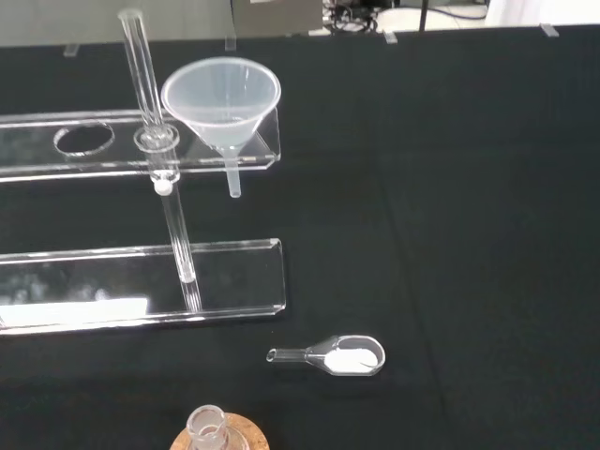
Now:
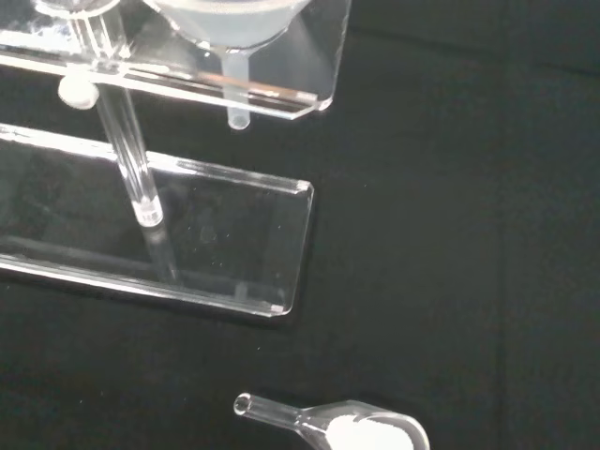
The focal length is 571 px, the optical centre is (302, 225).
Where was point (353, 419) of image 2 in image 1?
[337, 344]
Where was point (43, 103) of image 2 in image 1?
[103, 235]
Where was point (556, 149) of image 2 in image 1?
[418, 191]
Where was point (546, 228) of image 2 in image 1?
[423, 232]
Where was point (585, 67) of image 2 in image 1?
[424, 144]
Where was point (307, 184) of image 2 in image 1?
[277, 239]
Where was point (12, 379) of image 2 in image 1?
[130, 380]
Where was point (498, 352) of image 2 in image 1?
[412, 300]
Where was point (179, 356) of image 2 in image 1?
[226, 345]
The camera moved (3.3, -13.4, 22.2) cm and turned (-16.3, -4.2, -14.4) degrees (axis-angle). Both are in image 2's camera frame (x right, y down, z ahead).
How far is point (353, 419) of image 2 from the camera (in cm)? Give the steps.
Same point in image 1: (337, 344)
Lens distortion: small
With the camera's turn undone = (337, 344) rotated by (16.3, 4.2, 14.4) degrees = (368, 192)
Shift in y = 192 − 419 = -227 px
Pixels from centre = 192 − 225 = -33 px
Depth = (focal length × move down − pixels from centre × move ahead) ÷ shift = (571 × (-13.4) − (-33) × 22.2) ÷ (-227) = (-7651.4 − (-732.6)) ÷ (-227) = -6918.8 ÷ (-227) = 30.5 cm
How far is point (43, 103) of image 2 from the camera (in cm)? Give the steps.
Same point in image 1: (103, 235)
Lens distortion: small
With the camera's turn undone = (103, 235) rotated by (16.3, 4.2, 14.4) degrees = (165, 25)
Shift in x = 165 − 43 = 122 px
Pixels from centre = 165 − 302 = -137 px
Depth = (focal length × move right − pixels from centre × move ahead) ÷ shift = (571 × 3.3 − (-137) × 22.2) ÷ 122 = (1884.3 − (-3041.4)) ÷ 122 = 4925.7 ÷ 122 = 40.4 cm
